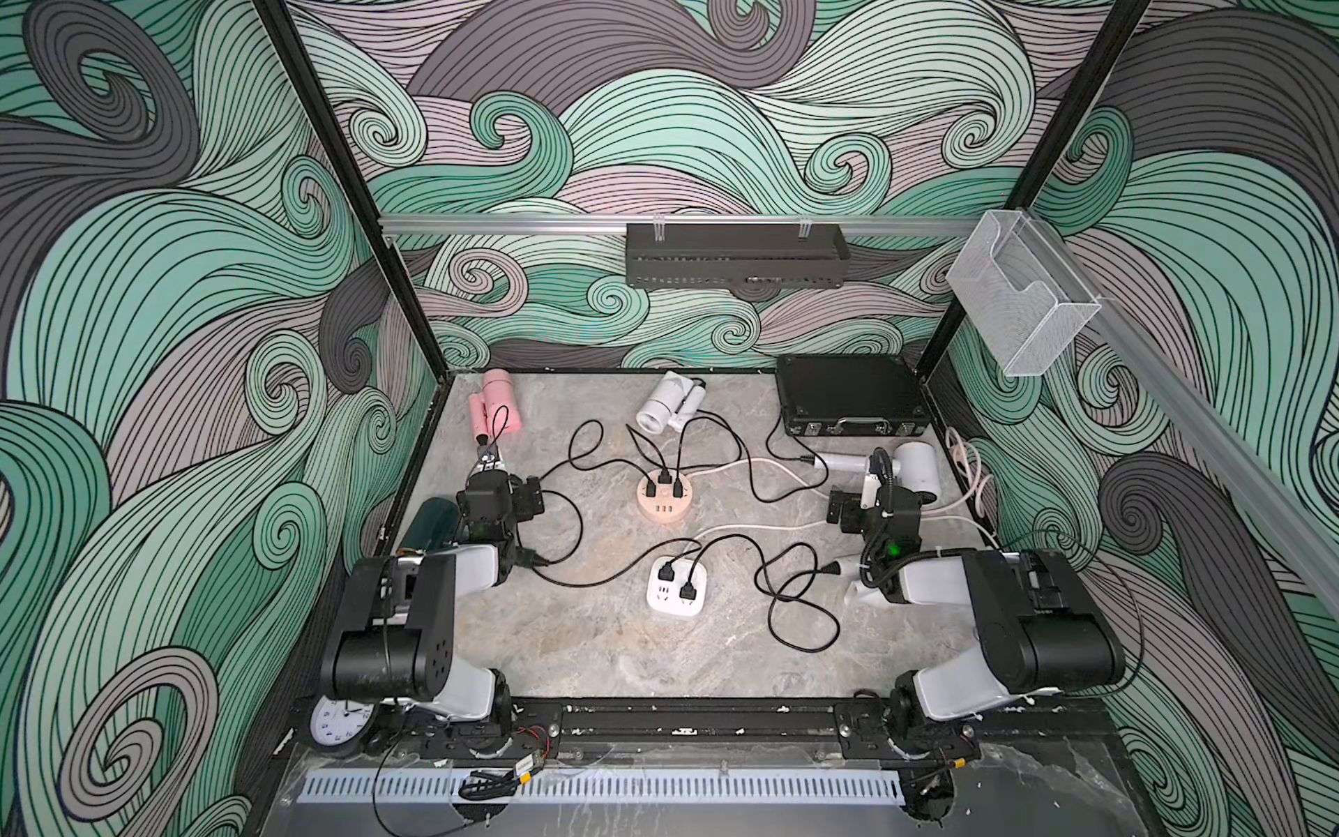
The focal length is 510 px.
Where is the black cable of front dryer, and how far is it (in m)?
(835, 567), 0.891 m
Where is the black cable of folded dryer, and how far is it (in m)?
(664, 476), 0.990 m
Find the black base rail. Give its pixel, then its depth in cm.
(542, 731), 74.1 cm
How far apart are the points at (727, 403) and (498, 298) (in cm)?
57.1
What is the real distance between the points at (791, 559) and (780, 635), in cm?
14.0
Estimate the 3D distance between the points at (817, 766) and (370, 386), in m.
1.001
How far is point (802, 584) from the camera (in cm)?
89.4
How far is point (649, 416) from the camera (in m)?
1.076
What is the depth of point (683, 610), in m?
0.843
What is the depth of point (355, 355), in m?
0.938
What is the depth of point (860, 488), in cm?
85.3
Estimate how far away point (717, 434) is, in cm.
111.7
